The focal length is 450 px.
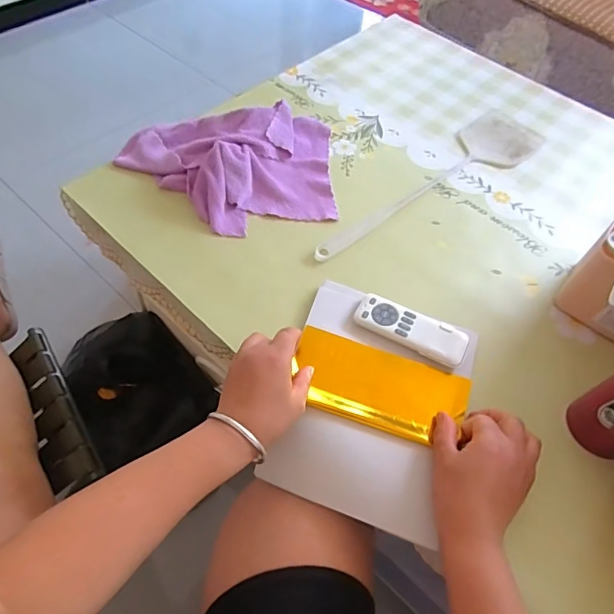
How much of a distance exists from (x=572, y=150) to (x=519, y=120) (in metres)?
0.098

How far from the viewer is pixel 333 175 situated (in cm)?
67.1

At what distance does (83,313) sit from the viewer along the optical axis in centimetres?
142.7

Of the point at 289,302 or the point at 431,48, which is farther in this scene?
the point at 431,48

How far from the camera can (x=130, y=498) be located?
343 mm

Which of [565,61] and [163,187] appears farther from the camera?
[565,61]

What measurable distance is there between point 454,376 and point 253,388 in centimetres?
22.4

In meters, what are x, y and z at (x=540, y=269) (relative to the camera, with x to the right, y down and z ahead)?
(0.304, -0.047, 0.602)

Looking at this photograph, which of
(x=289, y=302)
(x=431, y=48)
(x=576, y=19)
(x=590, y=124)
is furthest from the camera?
(x=576, y=19)

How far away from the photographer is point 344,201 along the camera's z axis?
63.8cm

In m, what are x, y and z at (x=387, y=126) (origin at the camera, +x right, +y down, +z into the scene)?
(0.131, -0.292, 0.755)

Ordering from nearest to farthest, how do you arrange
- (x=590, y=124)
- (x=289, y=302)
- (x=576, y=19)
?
(x=289, y=302) < (x=590, y=124) < (x=576, y=19)

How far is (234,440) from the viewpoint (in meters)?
0.385

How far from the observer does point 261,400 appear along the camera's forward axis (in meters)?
0.400

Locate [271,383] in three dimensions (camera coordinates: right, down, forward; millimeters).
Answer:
(-32, 70, 404)

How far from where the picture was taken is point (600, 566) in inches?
16.81

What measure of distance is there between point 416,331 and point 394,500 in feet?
0.601

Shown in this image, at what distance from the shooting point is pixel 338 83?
31.92 inches

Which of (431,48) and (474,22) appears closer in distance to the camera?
(431,48)

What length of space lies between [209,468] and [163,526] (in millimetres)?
56

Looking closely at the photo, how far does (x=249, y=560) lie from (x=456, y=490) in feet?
0.702

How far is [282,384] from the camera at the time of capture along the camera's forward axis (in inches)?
16.02

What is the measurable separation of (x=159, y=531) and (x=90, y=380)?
0.512 meters
